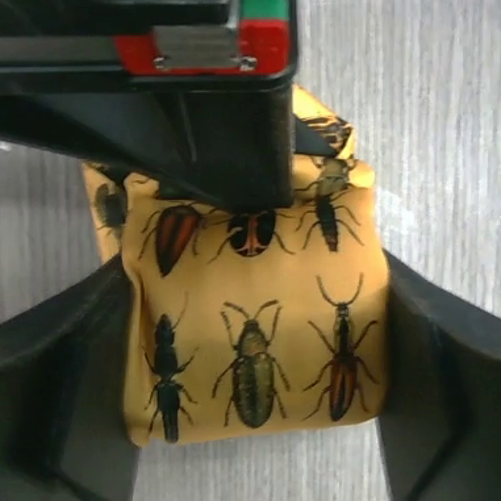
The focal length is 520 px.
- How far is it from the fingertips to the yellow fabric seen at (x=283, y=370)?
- The distance separating the yellow fabric seen at (x=283, y=370) from the fingertips is 4.6 cm.
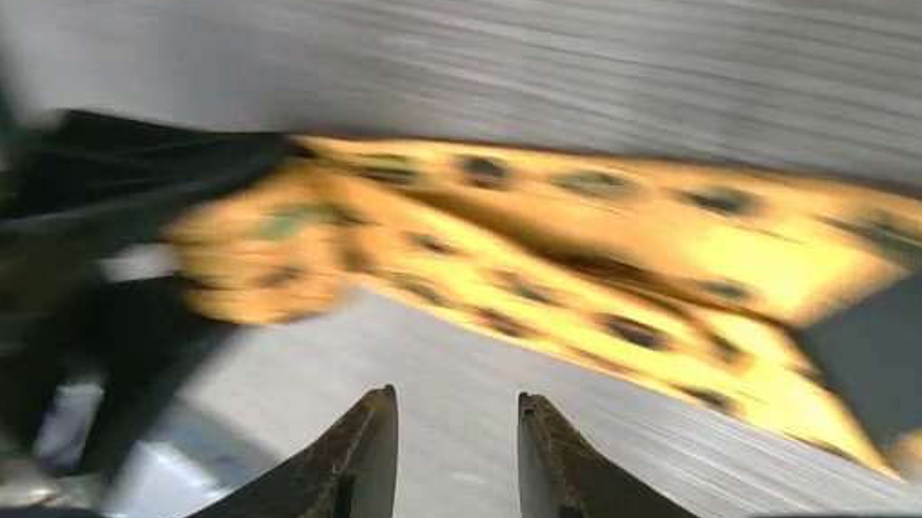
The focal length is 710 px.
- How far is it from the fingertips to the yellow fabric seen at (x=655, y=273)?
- The distance separating the yellow fabric seen at (x=655, y=273) from the fingertips is 7.5 cm.
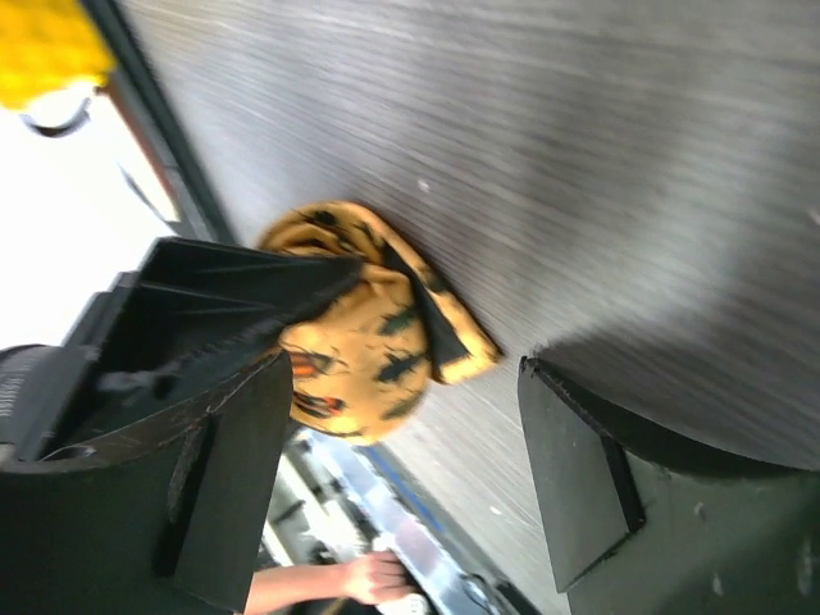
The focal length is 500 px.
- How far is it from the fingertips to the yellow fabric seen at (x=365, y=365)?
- The distance separating the yellow fabric seen at (x=365, y=365) from the fingertips is 2.8 cm.
